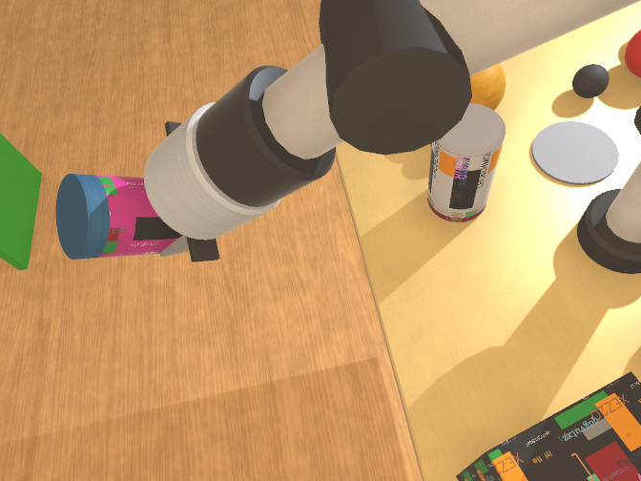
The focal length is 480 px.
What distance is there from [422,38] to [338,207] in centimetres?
150.4

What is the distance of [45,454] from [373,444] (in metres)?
0.953

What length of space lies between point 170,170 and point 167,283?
141.2 centimetres

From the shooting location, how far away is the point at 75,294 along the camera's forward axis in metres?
1.671

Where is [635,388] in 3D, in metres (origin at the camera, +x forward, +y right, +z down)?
(0.276, 0.181, 0.085)

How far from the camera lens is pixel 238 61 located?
2.171 meters

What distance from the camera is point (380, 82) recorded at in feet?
0.678

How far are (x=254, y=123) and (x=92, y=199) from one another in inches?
6.00

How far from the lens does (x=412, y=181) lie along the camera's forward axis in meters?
0.577

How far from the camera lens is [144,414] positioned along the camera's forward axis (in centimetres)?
142.7

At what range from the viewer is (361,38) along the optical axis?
0.205 metres

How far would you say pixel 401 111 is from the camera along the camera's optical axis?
0.222m

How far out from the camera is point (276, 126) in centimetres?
26.4

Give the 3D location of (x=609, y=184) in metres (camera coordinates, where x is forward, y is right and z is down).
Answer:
(0.538, 0.323, -0.063)

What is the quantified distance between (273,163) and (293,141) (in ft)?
0.054

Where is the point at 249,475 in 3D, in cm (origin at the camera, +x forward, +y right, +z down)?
(130.3, -19.2, 63.3)

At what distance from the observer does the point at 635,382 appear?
0.278 metres
